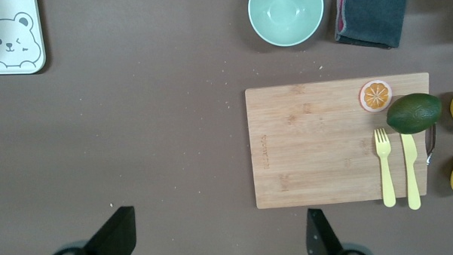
**Is the wooden cutting board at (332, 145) inside 11 in of the manipulator's finger tips? Answer yes or no.**
No

